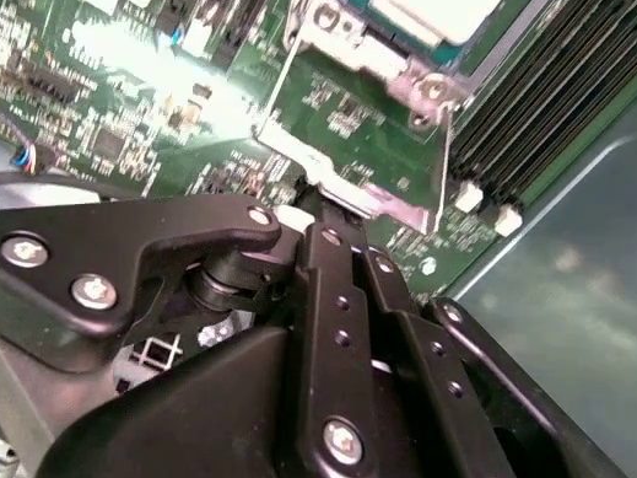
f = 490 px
[request] How far apart are the surface at 530,150 and the surface at 578,454 in real space, point to point? Answer in a sentence.
[reply] The distance is about 5.2 inches.
[request] For the surface at 530,150 and the surface at 582,442, which is farther from the camera? Answer in a sentence.
[reply] The surface at 530,150 is farther.
[request] Work out how far the surface at 378,11 is from the camera's viewpoint. Answer in a sentence.
[reply] It's 6.5 inches away.
[request] From the camera, how far is the surface at 598,82? Tell me briefly.
[reply] About 7.3 inches.
[request] Need depth of the surface at 578,454 from the camera. Tell me briefly.
[reply] Roughly 3.6 inches.
[request] Let me know the depth of the surface at 582,243. Tell me briefly.
[reply] Depth: 7.2 inches.
[request] At what distance from the camera does the surface at 1,66 appear? Tell me briefly.
[reply] Approximately 7.0 inches.
